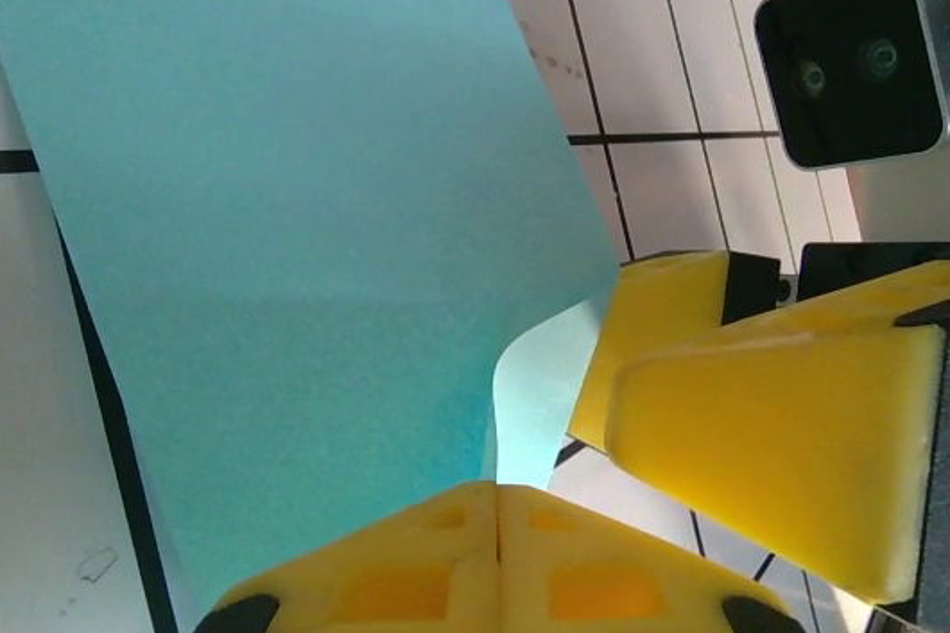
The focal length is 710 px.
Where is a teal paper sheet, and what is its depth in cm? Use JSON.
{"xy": [316, 187], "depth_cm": 14.1}
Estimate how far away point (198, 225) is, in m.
0.133
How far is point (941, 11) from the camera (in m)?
0.133
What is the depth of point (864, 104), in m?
0.151
